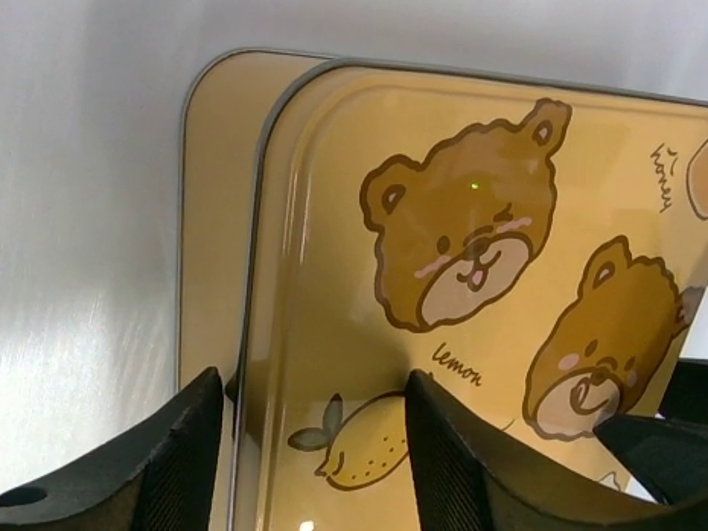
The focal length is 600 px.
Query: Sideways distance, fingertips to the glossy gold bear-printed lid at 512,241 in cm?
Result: right: 5 centimeters
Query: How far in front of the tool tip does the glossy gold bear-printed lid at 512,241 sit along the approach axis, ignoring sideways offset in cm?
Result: 3 centimeters
